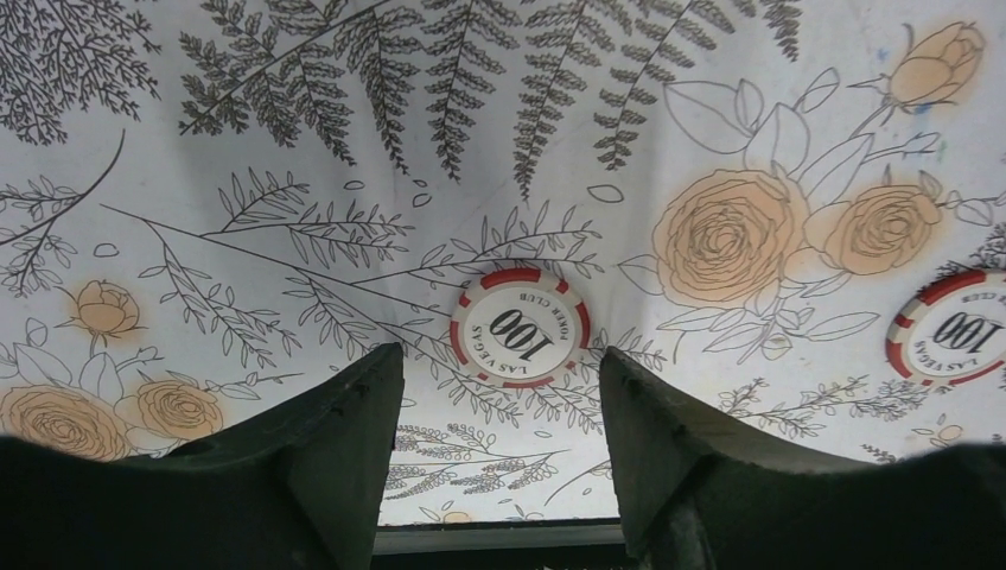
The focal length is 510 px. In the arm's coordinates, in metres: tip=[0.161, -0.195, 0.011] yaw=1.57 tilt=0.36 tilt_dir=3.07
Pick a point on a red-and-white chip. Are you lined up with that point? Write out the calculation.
Red-and-white chip: pixel (522, 321)
Spot straight below the gripper: (497, 347)
Offset right in the picture ≈ 0.007 m
Offset up in the picture ≈ 0.010 m
Picture right, in the arm's axes = (cos(yaw), sin(yaw)) = (cos(1.57), sin(1.57)) = (0.001, 1.000)
Picture up, in the arm's axes = (-sin(yaw), cos(yaw)) = (-1.000, 0.001)
Move = offset right × picture right + offset up × picture up = 0.007 × (0.001, 1.000) + 0.010 × (-1.000, 0.001) = (-0.010, 0.007) m
Goal = tip + move = (0.161, -0.195) + (-0.010, 0.007) = (0.151, -0.188) m
Distance to move = √((-0.010)² + 0.007²) = 0.012 m
Lined up (within 0.02 m)? 0.012 < 0.02, so yes
